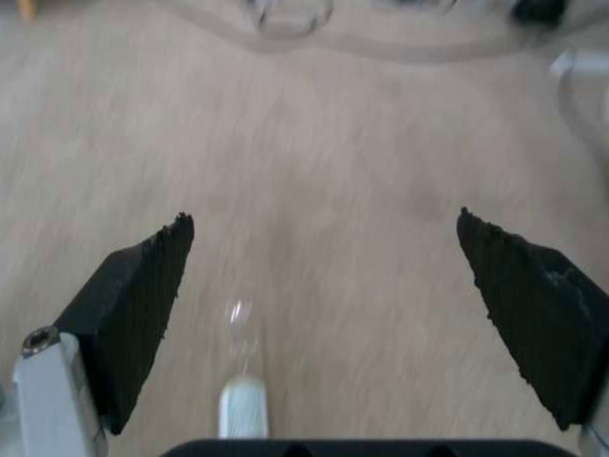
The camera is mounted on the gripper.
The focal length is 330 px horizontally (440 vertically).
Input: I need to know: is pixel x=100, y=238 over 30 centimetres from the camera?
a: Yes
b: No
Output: a
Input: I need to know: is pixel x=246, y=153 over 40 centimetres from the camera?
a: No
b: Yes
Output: b
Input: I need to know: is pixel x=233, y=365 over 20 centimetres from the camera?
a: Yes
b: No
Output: a
